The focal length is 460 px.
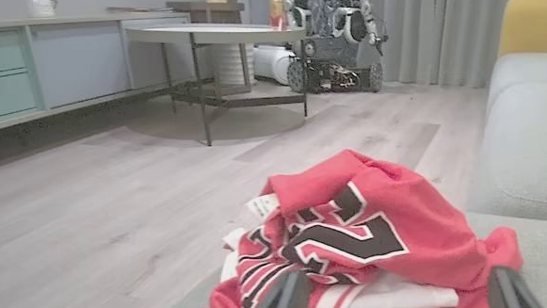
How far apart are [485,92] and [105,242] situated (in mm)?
2870

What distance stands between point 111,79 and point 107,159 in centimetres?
55.8

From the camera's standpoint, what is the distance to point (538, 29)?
2552mm

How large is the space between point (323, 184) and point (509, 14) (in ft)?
9.383

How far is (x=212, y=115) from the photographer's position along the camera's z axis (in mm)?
2733

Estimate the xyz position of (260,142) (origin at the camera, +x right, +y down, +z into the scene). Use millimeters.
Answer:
(-51, -46, 2207)

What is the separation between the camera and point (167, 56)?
2792 millimetres

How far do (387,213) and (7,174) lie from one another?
6.391 ft

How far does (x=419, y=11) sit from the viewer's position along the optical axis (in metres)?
3.628

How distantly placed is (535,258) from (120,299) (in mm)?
935

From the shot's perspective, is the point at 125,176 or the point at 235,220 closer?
the point at 235,220

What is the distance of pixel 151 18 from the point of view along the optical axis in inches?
104.00

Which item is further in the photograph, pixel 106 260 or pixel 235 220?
pixel 235 220

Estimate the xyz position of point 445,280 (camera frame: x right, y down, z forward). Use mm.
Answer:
(109, 80, 276)

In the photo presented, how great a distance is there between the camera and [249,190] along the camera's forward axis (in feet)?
5.364

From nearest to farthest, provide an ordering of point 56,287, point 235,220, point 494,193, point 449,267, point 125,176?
point 449,267 < point 494,193 < point 56,287 < point 235,220 < point 125,176

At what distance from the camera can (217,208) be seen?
4.961ft

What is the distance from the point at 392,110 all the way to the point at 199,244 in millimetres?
1817

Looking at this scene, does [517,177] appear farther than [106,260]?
No

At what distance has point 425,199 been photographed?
11.86 inches

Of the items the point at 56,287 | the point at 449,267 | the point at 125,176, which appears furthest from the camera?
the point at 125,176

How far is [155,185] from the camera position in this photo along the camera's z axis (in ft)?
5.731

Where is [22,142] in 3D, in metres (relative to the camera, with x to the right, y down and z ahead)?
(-1.060, -0.029, 2.333)
